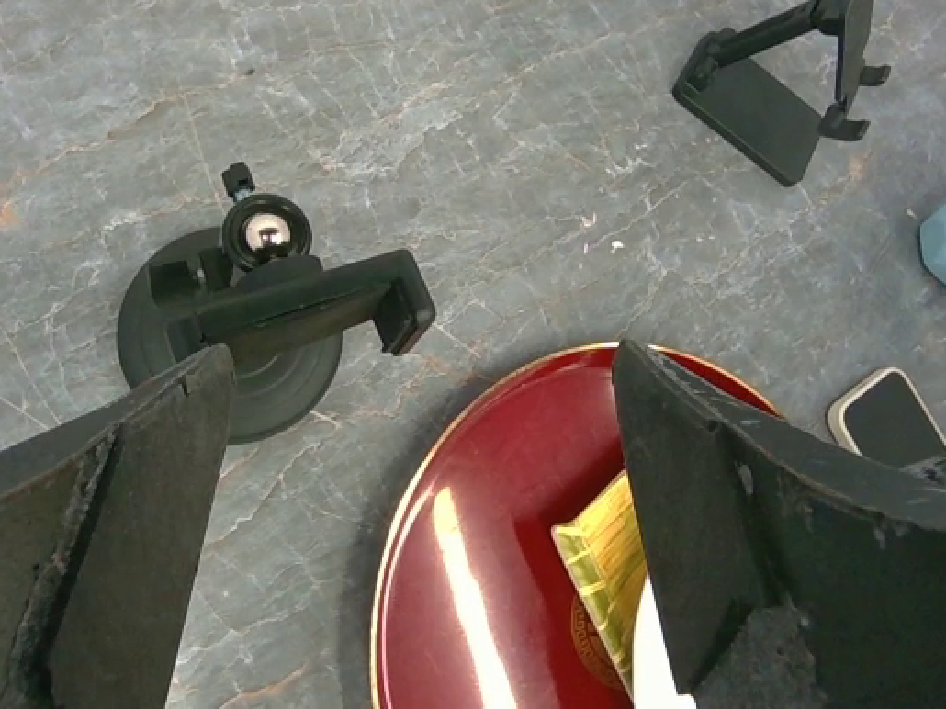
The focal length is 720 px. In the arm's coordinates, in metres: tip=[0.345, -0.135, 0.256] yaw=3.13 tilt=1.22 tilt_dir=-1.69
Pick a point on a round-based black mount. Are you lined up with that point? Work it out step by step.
Round-based black mount: at (280, 388)
Going straight down, the gripper lands at: (298, 452)
Offset right in the image ≈ -0.012 m
Offset up in the image ≈ 0.029 m
Image right, in the arm's axes = (cos(yaw), sin(yaw)) = (cos(3.13), sin(3.13)) = (-1.000, 0.012)
Image up, in the arm's axes = (-sin(yaw), cos(yaw)) = (-0.012, -1.000)
Move = offset right × image right + offset up × image up = -0.012 × (-1.000, 0.012) + 0.029 × (-0.012, -1.000) = (0.012, -0.029) m
Goal = tip + move = (0.345, -0.135) + (0.012, -0.029) = (0.357, -0.164) m
Length of the move = √(0.012² + (-0.029)²) = 0.031 m
Lined up (within 0.02 m)? 0.031 ≥ 0.02, so no
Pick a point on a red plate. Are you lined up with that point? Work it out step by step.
Red plate: at (480, 618)
Going straight down, the gripper lands at: (298, 452)
Offset right in the image ≈ 0.097 m
Offset up in the image ≈ -0.083 m
Image right, in the arm's axes = (cos(yaw), sin(yaw)) = (cos(3.13), sin(3.13)) = (-1.000, 0.012)
Image up, in the arm's axes = (-sin(yaw), cos(yaw)) = (-0.012, -1.000)
Move = offset right × image right + offset up × image up = 0.097 × (-1.000, 0.012) + (-0.083) × (-0.012, -1.000) = (-0.096, 0.084) m
Goal = tip + move = (0.345, -0.135) + (-0.096, 0.084) = (0.249, -0.051) m
Length of the move = √((-0.096)² + 0.084²) = 0.128 m
Lined up (within 0.02 m)? 0.128 ≥ 0.02, so no
